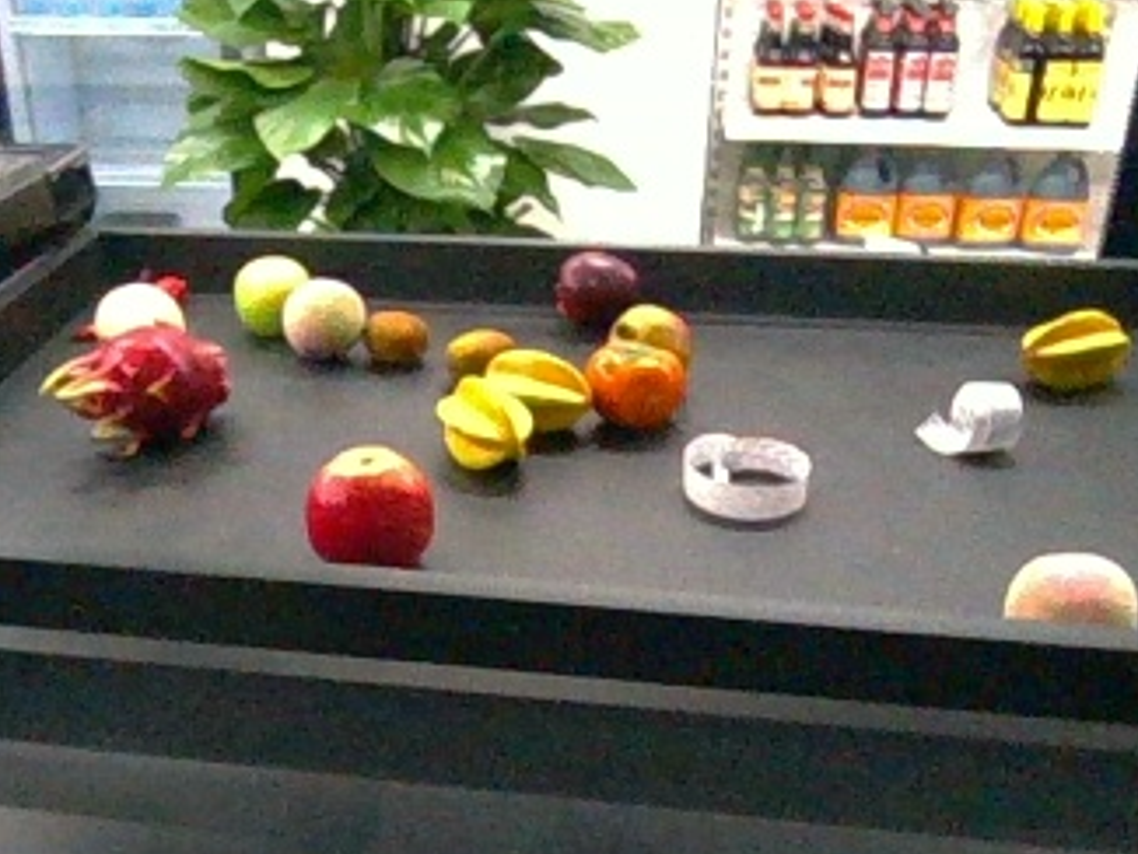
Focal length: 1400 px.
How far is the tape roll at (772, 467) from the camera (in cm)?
109.0
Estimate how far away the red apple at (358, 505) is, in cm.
100.0
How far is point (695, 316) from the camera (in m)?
1.466
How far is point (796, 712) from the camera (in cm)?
75.6
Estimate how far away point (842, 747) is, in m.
0.748
